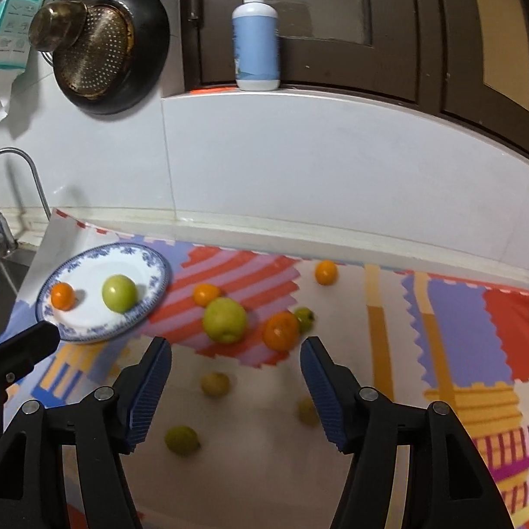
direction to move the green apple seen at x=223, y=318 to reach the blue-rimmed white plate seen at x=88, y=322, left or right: left
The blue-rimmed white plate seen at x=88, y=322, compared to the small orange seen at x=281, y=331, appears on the left side in the image.
